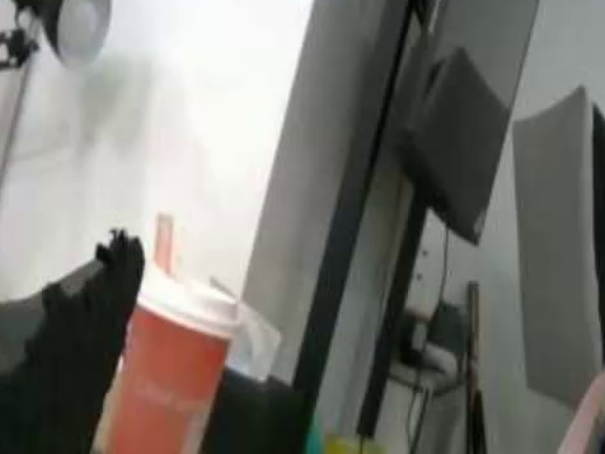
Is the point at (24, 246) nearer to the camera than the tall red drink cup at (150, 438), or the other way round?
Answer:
The tall red drink cup at (150, 438).
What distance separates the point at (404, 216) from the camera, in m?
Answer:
~1.57 m.
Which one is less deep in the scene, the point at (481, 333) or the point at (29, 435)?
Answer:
The point at (29, 435).
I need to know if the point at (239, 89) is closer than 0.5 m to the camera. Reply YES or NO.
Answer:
NO.
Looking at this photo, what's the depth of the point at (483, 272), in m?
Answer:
~2.81 m.
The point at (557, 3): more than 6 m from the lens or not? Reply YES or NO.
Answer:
NO.
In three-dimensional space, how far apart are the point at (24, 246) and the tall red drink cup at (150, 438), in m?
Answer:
~0.78 m.
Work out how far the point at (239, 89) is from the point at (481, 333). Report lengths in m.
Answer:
~2.09 m.
